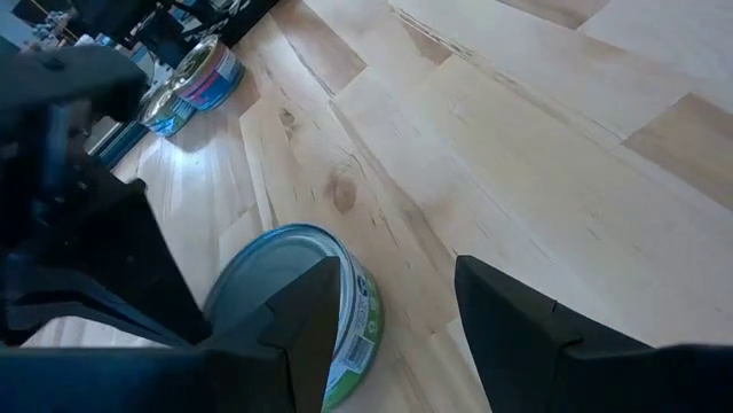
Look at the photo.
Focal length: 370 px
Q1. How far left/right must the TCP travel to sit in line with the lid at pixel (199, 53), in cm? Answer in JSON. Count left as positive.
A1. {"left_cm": 21.6}

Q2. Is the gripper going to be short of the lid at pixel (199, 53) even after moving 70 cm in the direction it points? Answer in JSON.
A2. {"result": false}

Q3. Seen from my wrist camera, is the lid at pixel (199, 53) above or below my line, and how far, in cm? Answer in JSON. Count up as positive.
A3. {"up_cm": 8.1}

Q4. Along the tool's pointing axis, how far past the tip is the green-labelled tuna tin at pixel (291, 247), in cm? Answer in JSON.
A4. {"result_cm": 6.6}

